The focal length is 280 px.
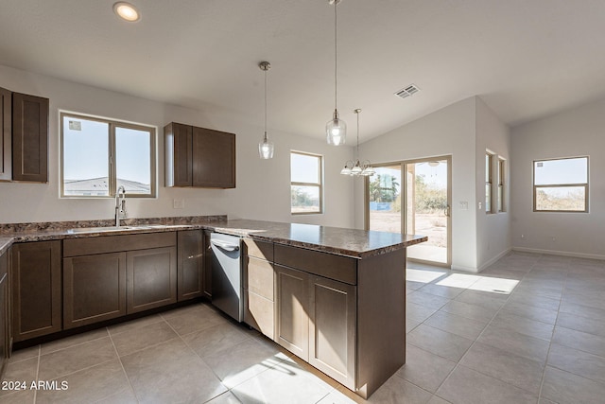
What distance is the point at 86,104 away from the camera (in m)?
2.98

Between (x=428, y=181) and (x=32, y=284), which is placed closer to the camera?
(x=32, y=284)

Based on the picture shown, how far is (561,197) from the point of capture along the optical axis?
5.89m

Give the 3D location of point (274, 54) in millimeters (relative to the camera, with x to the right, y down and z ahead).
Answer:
(-280, -1481, 2766)

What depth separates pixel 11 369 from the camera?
1996 millimetres

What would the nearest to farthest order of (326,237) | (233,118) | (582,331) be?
(326,237) → (582,331) → (233,118)

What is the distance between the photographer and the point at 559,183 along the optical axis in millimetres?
5895

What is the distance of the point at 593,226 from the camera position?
218 inches

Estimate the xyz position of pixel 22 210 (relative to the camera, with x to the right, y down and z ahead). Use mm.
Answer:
(-2684, 81, 2637)

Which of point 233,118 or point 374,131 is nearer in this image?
point 233,118

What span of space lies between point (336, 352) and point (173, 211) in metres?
2.78

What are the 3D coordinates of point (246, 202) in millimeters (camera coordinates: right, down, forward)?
(-880, 15, 4309)

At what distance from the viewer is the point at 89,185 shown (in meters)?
3.04

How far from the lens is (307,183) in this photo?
5.36 m

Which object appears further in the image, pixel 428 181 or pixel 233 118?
pixel 428 181

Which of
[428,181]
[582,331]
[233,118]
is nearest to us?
[582,331]

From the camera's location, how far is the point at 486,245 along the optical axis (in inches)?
194

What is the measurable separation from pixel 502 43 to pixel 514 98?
2.17 metres

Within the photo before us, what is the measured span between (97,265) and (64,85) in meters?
1.91

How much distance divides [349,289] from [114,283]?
90.8 inches

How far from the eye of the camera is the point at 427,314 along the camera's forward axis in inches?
116

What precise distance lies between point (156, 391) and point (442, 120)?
17.4ft

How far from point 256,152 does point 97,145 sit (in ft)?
6.77
